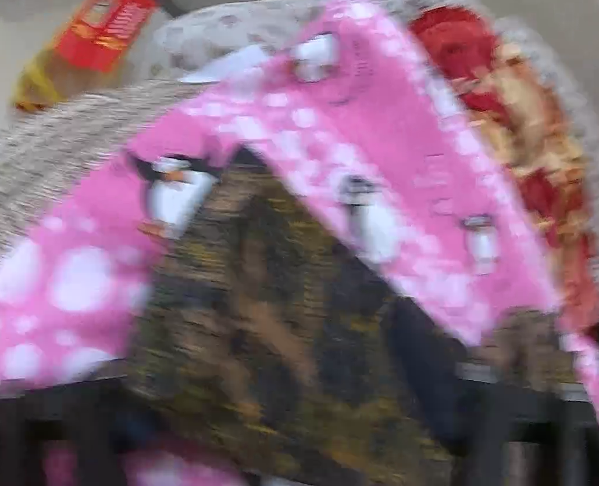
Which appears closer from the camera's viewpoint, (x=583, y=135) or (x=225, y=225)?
(x=225, y=225)

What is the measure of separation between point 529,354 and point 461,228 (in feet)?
0.497

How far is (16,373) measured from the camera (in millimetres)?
76

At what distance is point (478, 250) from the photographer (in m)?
0.253

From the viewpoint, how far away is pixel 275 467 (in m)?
0.115

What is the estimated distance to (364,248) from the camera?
0.197m

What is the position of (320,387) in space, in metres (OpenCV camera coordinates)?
(0.009, 0.060, 0.141)

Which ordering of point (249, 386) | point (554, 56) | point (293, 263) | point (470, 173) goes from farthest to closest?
point (554, 56) > point (470, 173) > point (293, 263) > point (249, 386)

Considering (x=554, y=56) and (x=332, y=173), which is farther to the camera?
(x=554, y=56)

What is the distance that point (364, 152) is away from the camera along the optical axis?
216mm

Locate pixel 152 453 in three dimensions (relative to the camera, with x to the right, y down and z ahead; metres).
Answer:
(-0.046, 0.069, 0.094)

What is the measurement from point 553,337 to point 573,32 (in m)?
1.078

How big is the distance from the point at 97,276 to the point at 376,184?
16.8 centimetres

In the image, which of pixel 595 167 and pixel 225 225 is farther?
pixel 595 167

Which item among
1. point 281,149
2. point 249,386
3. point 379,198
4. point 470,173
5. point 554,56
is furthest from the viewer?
point 554,56

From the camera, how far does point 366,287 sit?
17.7cm

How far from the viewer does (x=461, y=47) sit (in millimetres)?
556

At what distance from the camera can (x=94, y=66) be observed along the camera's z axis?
0.575m

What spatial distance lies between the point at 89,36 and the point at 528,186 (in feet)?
3.346

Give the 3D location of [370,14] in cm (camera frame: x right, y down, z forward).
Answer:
(5.3, -16.6, 22.1)

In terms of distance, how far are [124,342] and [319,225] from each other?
103mm

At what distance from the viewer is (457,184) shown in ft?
0.812

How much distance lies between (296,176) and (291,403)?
0.109 metres
